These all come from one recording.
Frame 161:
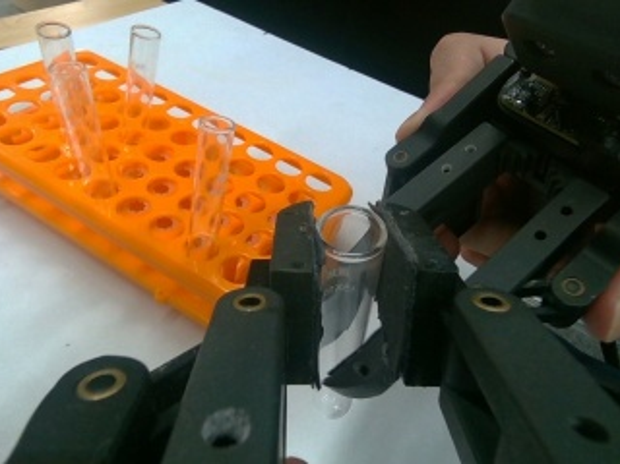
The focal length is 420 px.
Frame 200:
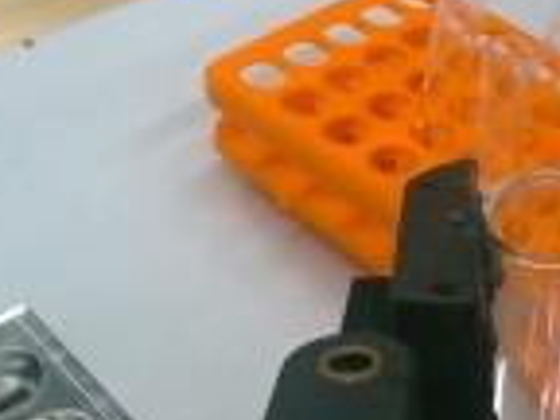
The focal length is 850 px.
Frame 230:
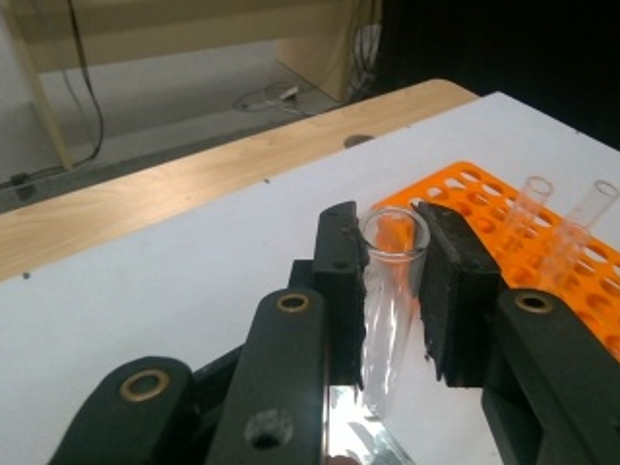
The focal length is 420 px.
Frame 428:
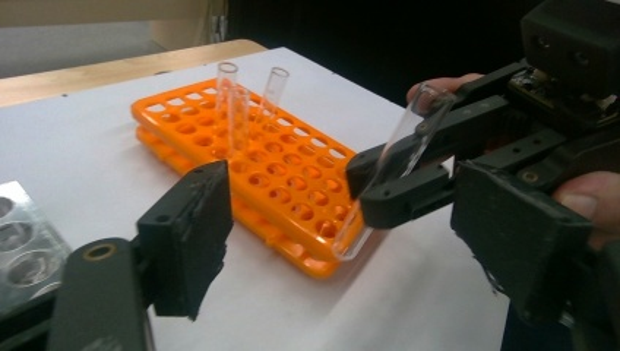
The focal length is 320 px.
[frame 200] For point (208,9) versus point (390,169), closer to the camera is point (390,169).
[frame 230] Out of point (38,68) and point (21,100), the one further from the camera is point (21,100).
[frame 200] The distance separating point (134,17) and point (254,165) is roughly 15.0 centimeters.
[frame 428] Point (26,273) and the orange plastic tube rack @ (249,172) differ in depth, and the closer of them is point (26,273).
